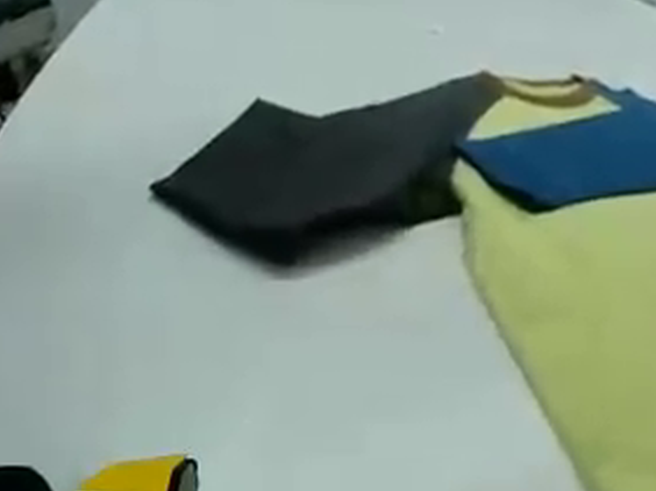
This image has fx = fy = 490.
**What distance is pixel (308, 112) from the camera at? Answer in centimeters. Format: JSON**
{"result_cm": 40}

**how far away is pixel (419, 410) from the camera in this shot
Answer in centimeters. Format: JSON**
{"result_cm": 21}

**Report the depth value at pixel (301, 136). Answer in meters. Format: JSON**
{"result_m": 0.36}

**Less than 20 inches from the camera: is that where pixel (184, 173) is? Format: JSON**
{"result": true}

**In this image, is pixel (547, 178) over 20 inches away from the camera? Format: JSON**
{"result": false}

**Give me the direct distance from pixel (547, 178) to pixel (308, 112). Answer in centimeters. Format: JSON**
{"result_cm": 20}

